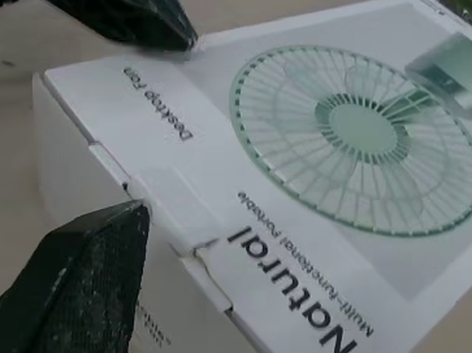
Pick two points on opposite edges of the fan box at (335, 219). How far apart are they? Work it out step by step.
Real span ≈ 13.8 cm
Endpoints: (173, 57), (438, 321)
Span in pixels = sqrt((438 - 173)^2 + (321 - 57)^2) = 374 px
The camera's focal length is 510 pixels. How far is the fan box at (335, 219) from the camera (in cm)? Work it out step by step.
Depth = focal length * real span / span in pixels = 510 * 13.8 / 374 = 18.8 cm
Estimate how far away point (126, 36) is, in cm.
19.1
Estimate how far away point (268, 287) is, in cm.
14.3
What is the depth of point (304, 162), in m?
0.184
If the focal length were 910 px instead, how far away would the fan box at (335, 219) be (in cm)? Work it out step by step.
Depth = focal length * real span / span in pixels = 910 * 13.8 / 374 = 33.6 cm
